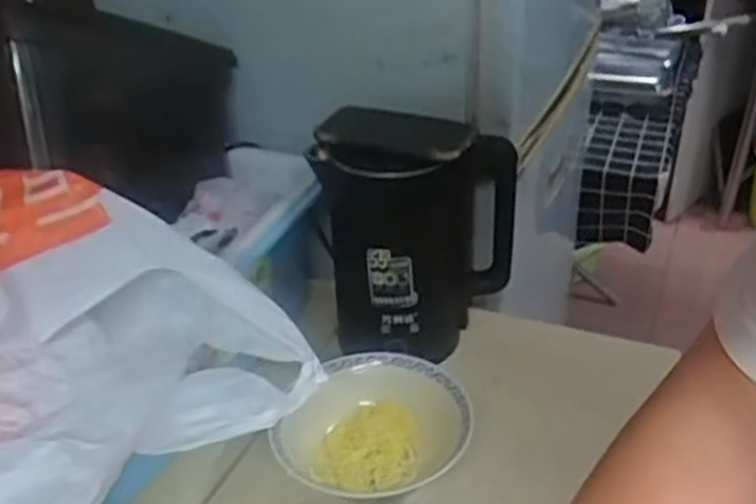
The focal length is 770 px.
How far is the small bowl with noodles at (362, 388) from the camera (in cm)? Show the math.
Opposite edges: (268, 431), (472, 431)
Real size ≈ 19.7 cm
Apparent size = 472 - 268 = 204 px
Depth = focal length * real size / apparent size = 770 * 19.7 / 204 = 74.4 cm
